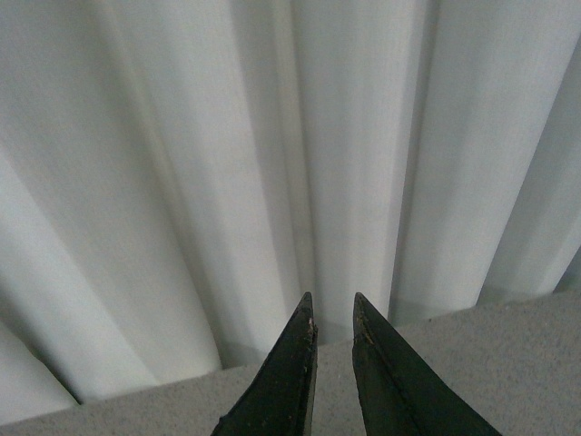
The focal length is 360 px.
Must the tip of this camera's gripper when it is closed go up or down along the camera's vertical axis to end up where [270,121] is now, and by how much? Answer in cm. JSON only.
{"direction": "up", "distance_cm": 9.8}

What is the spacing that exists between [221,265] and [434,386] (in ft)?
1.054

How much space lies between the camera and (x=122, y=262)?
0.298 metres

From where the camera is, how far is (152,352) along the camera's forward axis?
380mm

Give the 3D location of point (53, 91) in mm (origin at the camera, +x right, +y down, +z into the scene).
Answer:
(-142, -79, 214)

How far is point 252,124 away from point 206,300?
228 mm

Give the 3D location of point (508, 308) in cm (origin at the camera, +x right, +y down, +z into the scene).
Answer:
(28.7, 11.3, 47.3)

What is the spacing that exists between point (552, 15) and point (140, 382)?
0.529 m

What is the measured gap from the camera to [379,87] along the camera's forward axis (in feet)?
0.894

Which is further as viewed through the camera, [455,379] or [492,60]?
[455,379]

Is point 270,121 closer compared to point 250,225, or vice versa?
point 270,121

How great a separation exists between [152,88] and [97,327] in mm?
239

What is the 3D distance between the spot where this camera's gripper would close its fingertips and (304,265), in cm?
30.5

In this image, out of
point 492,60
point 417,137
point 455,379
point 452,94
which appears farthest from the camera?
point 455,379

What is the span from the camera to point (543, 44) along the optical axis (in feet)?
0.896

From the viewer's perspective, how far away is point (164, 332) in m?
0.369

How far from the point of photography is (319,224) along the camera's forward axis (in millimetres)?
389

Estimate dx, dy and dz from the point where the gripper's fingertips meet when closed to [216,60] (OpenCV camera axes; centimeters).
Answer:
(-5.5, -12.5, 12.8)

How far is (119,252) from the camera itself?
0.292m

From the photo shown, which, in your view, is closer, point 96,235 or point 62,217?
point 62,217

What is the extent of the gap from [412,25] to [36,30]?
9.09 inches

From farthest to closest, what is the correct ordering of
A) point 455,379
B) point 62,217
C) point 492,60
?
point 455,379 > point 492,60 > point 62,217

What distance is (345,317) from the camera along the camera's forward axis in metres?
0.472

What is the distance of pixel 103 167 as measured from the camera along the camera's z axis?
25.3 centimetres

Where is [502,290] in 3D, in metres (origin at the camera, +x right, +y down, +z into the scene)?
(0.305, 0.098, 0.517)

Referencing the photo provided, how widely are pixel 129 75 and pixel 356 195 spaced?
0.213m

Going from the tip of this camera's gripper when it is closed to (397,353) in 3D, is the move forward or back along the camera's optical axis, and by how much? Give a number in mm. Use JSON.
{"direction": "back", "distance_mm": 26}
